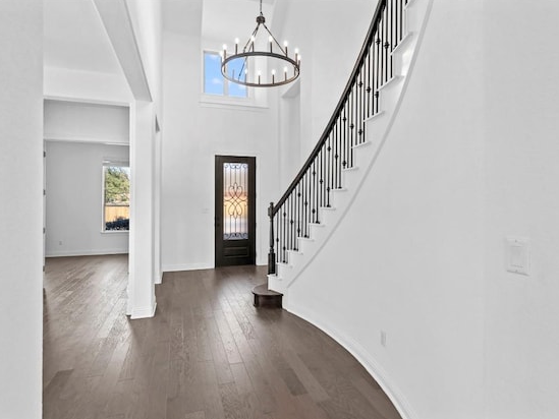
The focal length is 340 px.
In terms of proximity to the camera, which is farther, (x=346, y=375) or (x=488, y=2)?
(x=346, y=375)

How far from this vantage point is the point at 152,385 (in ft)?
7.93

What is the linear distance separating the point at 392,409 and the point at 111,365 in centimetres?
216

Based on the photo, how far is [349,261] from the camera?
2.95m

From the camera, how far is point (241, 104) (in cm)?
726

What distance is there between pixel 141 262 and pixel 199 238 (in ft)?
9.88

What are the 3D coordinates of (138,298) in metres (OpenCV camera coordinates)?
(-1.59, 1.01, 3.88)

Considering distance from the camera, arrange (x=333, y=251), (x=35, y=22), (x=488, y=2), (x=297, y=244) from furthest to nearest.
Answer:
(x=297, y=244) > (x=333, y=251) > (x=488, y=2) > (x=35, y=22)

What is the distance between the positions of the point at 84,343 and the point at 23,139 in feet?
10.1

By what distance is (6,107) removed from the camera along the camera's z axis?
689mm

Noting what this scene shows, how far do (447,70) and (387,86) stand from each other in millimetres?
727

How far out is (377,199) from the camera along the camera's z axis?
2.49m

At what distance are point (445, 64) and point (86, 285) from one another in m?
5.82

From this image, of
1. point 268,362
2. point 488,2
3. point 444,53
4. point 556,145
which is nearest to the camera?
point 556,145

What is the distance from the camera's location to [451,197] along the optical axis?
163 centimetres

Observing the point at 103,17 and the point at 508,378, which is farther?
the point at 103,17

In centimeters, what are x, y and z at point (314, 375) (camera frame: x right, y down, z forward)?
(26, 124, 252)

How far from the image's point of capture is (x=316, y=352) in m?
2.92

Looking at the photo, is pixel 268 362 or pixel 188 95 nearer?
pixel 268 362

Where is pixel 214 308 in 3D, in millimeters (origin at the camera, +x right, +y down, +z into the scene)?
(-809, 1237, 4229)

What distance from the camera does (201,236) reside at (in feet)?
22.8

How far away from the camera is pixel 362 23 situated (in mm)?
4568

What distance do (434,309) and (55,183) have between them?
356 inches
